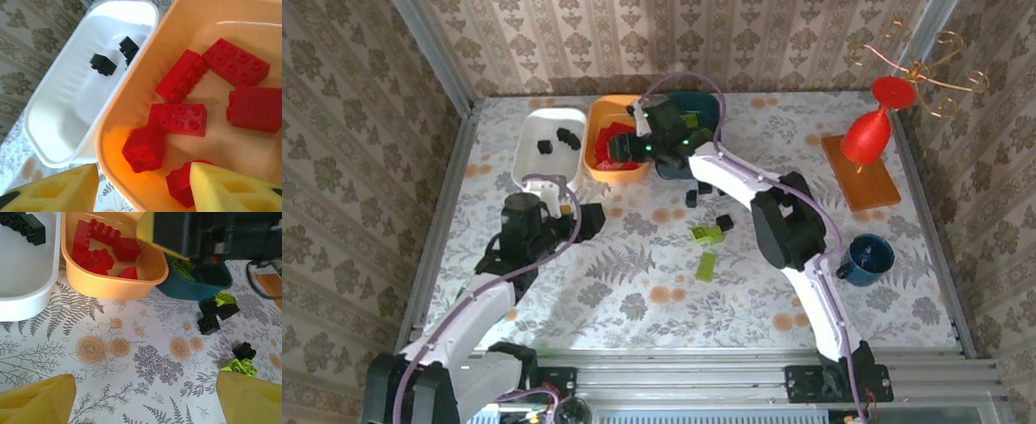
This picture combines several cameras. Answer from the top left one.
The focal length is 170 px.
Tell me the along-axis distance from the gripper's tips to the white tray seen at (57, 132).
A. 7.0 inches B. 3.7 inches C. 1.9 inches
=> A
What's the remaining forward stroke to the orange tray seen at (110, 146)?
A. 17.7 inches B. 9.9 inches C. 3.1 inches D. 5.6 inches
=> C
Please say if the white tray seen at (57, 132) is on the left or right of the tool.
A. left B. right
=> A
